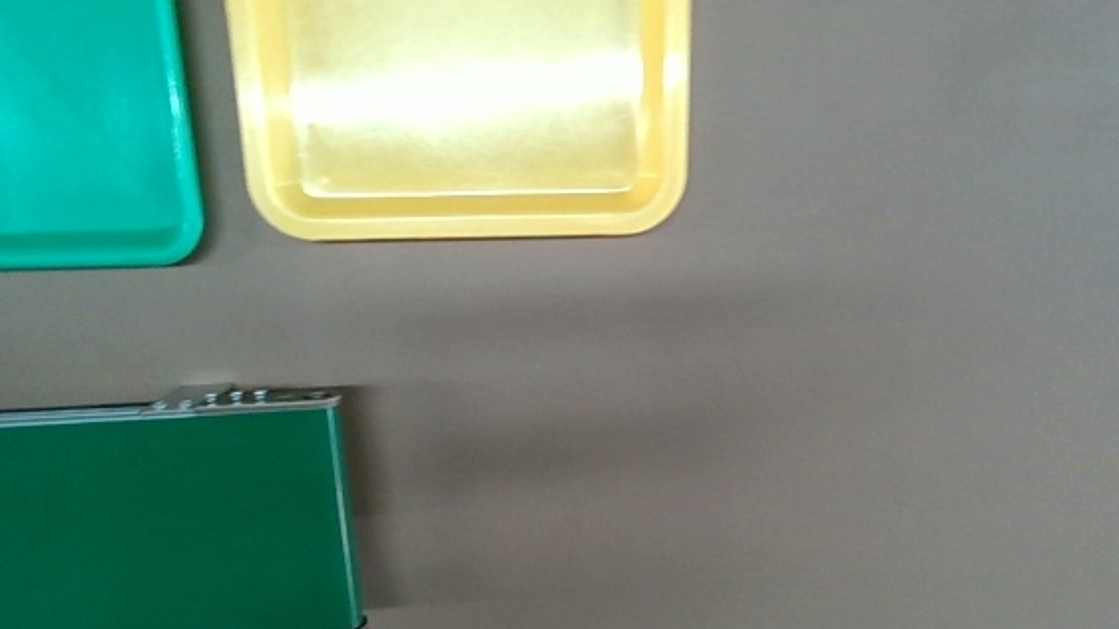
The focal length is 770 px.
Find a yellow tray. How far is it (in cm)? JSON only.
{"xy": [456, 70], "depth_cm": 47.4}
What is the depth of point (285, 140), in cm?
47.3
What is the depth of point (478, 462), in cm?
53.8
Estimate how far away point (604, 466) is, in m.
0.544
